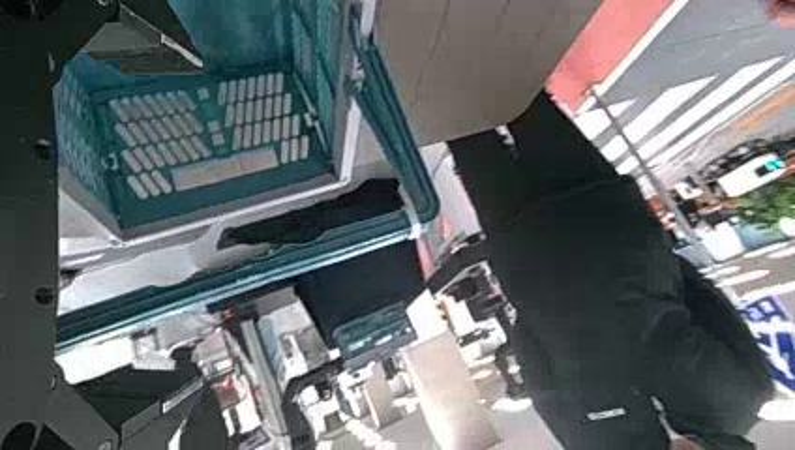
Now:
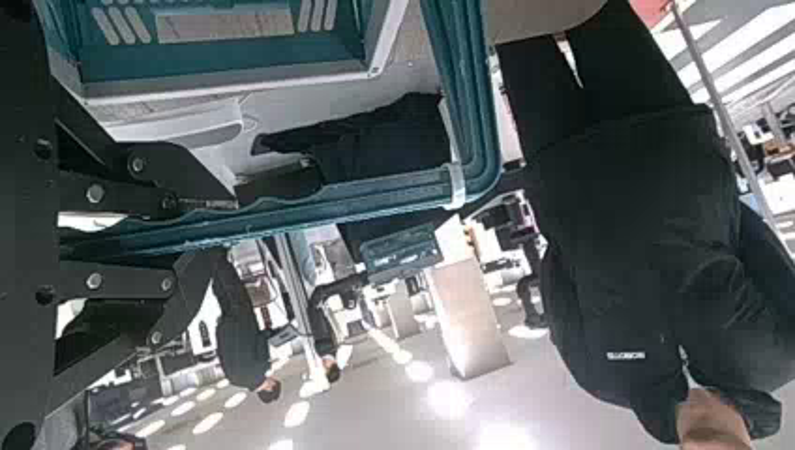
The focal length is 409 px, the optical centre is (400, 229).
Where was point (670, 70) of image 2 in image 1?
[593, 150]
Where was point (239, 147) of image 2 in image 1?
[206, 242]
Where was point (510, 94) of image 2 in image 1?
[466, 176]
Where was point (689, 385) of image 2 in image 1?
[669, 436]
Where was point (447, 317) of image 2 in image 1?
[428, 398]
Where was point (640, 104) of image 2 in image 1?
[577, 177]
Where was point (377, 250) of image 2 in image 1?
[351, 334]
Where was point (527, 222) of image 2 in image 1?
[495, 290]
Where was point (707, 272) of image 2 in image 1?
[663, 322]
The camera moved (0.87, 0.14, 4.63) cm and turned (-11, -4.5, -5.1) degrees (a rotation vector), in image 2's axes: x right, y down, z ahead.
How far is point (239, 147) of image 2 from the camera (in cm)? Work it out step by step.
Same point in image 1: (206, 242)
Lens distortion: small
With the camera's turn undone = (206, 242) rotated by (11, 4.5, 5.1) degrees = (244, 148)
Shift in x = 244 − 239 = 5 px, too small to triangulate
Estimated depth ≈ 236.0 cm
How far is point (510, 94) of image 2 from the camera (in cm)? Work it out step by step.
Same point in image 1: (466, 176)
Lens distortion: small
With the camera's turn undone = (466, 176) rotated by (11, 4.5, 5.1) degrees = (512, 100)
Shift in y = 100 − 94 = 6 px, too small to triangulate
Estimated depth ≈ 113.1 cm
